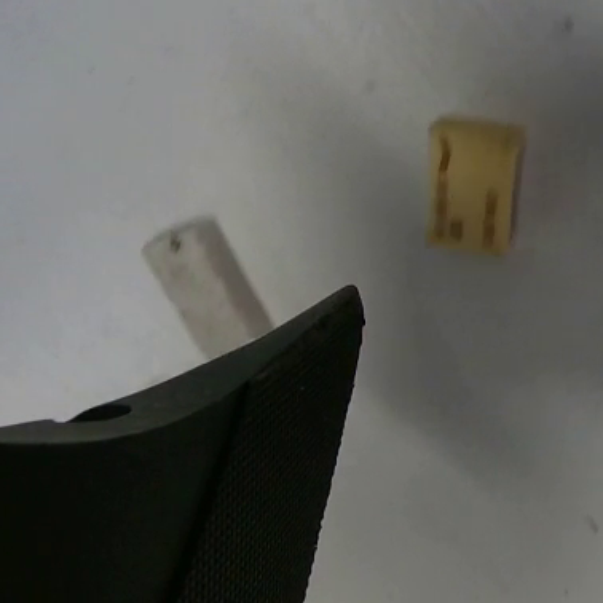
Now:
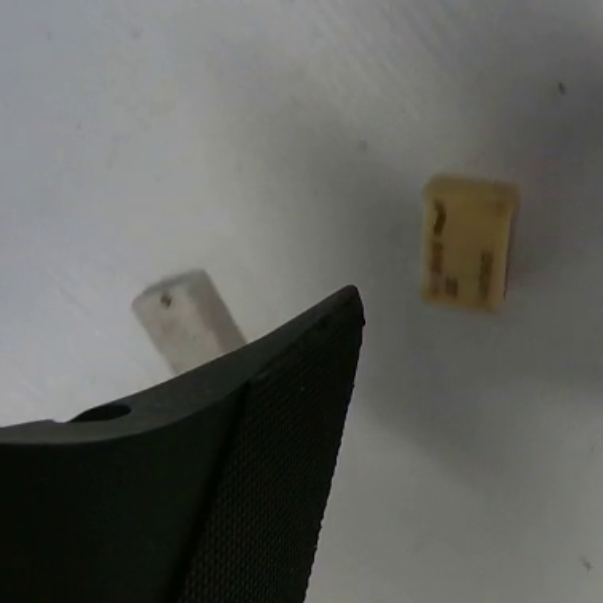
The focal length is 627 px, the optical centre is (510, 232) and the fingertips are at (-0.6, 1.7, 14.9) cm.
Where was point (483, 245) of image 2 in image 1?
[488, 184]
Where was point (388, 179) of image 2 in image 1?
[394, 121]
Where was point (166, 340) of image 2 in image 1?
[175, 285]
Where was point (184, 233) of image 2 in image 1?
[193, 178]
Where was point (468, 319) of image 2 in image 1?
[473, 262]
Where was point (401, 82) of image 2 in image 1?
[408, 20]
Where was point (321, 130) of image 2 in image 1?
[328, 72]
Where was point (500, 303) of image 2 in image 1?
[506, 248]
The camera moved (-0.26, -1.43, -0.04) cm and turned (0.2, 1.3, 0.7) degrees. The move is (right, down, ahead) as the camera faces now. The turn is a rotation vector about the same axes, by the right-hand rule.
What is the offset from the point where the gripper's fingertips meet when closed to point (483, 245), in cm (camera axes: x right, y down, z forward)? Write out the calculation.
Match in image 1: (488, 184)
Lens distortion: small
With the camera's turn undone = (488, 184) rotated by (-0.2, -1.3, -0.7) degrees = (473, 187)
Parallax in y = 187 - 245 = -58 px
Pixels from centre = 187 - 232 = -45 px
Depth = (focal length · move down - pixels from centre · move ahead) / parallax = (627 · (-1.43) - (-45) · (-0.04)) / (-58) = (-896.61 - 1.8) / (-58) = -898.41 / (-58) = 15.5 cm
Right of the camera = (x - centre x) · depth / focal length = (483 - 510) · 15.5 / 627 = -0.7 cm
Down from the camera = (y - centre y) · depth / focal length = (245 - 232) · 15.5 / 627 = 0.3 cm
From the fingertips = (right, down, depth) - fingertips = (-0.7, 0.3, 15.5) - (-0.6, 1.7, 14.9) = (-0.1, -1.4, 0.6) cm
Between the fingers? maybe
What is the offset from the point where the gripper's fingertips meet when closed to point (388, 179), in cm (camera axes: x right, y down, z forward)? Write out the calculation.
Match in image 1: (394, 121)
Lens distortion: small
With the camera's turn undone = (394, 121) rotated by (-0.2, -1.3, -0.7) degrees = (378, 124)
Parallax in y = 124 - 179 = -55 px
Pixels from centre = 124 - 232 = -108 px
Depth = (focal length · move down - pixels from centre · move ahead) / parallax = (627 · (-1.43) - (-108) · (-0.04)) / (-55) = (-896.61 - 4.32) / (-55) = -900.93 / (-55) = 16.4 cm
Right of the camera = (x - centre x) · depth / focal length = (388 - 510) · 16.4 / 627 = -3.2 cm
Down from the camera = (y - centre y) · depth / focal length = (179 - 232) · 16.4 / 627 = -1.4 cm
From the fingertips = (right, down, depth) - fingertips = (-3.2, -1.4, 16.4) - (-0.6, 1.7, 14.9) = (-2.6, -3.1, 1.5) cm
Between the fingers? no
